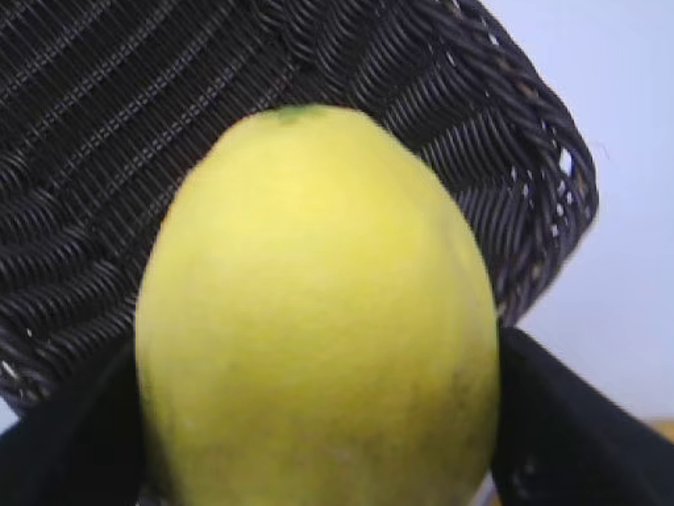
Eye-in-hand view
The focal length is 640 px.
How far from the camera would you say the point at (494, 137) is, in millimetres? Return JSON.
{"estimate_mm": 230}
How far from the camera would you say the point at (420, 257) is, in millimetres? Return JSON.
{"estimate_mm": 91}
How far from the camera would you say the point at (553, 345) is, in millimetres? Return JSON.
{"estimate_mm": 299}
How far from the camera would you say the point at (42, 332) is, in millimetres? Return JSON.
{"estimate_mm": 220}
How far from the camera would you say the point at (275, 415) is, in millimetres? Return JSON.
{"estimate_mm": 87}
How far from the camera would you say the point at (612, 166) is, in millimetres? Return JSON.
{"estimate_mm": 299}
